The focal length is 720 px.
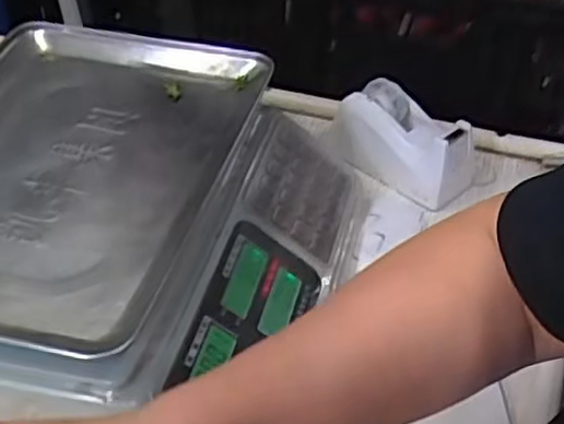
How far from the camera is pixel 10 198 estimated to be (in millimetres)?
516

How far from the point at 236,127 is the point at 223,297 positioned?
0.161 m

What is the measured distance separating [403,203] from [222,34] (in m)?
0.372

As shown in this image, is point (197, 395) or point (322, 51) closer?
point (197, 395)

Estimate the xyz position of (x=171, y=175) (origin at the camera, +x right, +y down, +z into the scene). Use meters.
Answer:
(-0.081, -0.025, 0.538)

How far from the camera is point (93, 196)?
0.519 m

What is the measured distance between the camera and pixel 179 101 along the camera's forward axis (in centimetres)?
61.2

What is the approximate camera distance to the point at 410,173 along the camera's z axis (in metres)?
0.694

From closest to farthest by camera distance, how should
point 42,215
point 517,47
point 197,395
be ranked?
point 197,395, point 42,215, point 517,47

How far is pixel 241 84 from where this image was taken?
622 millimetres

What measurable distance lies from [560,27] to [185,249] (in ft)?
1.455

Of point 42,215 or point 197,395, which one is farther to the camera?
point 42,215

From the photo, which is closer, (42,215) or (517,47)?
(42,215)

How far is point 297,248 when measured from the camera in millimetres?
572

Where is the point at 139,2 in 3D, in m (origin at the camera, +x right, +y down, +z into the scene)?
(-0.170, -0.246, 0.911)

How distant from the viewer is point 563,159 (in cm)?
74.8

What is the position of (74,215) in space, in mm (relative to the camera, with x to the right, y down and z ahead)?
(-142, 4, 502)

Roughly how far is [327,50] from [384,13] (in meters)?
0.096

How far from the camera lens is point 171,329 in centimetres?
46.1

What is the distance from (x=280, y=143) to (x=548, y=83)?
31.6cm

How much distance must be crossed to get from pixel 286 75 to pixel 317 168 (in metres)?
0.391

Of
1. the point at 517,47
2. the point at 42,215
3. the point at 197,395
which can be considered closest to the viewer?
the point at 197,395

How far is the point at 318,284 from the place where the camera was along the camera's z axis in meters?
0.564
